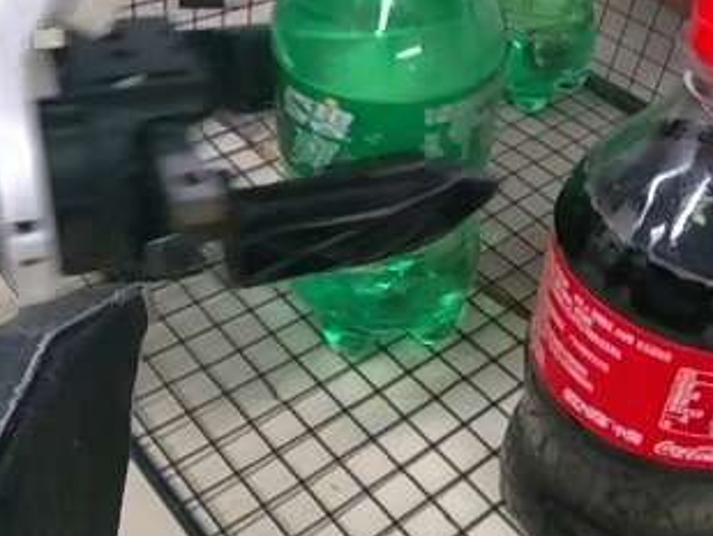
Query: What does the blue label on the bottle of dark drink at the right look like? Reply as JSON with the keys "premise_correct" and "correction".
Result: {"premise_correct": false, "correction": "The label on that bottle is red with white writing, not blue."}
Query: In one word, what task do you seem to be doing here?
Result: Grasping
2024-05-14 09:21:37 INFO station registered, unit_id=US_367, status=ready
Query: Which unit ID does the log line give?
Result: US_367
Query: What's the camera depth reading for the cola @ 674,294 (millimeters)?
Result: 171 mm
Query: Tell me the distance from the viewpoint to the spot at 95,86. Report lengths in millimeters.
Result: 216 mm
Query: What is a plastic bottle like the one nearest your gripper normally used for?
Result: Holding drinks
